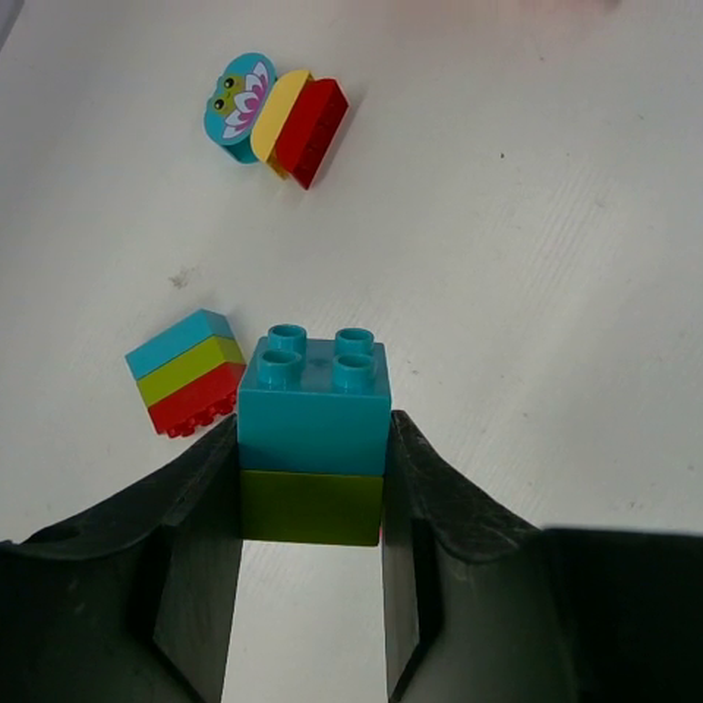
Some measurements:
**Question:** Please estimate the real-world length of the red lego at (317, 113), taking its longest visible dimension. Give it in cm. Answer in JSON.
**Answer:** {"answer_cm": 6.3}

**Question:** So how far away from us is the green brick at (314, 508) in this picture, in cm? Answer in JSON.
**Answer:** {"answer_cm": 12.6}

